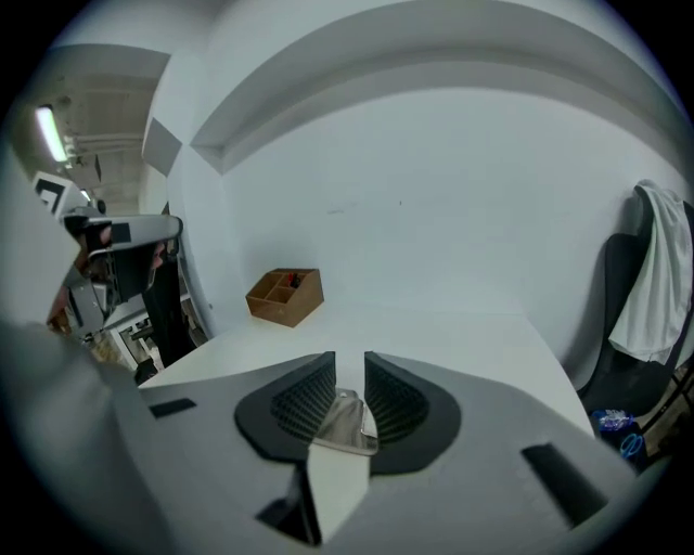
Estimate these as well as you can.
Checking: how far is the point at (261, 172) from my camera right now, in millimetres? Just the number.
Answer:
494
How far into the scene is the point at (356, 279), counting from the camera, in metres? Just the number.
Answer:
0.475
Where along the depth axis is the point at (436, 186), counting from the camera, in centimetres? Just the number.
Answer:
31.5
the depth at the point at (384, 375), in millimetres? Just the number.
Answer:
84
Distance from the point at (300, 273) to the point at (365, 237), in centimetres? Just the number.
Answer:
22.0
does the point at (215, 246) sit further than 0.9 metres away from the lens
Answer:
Nope.
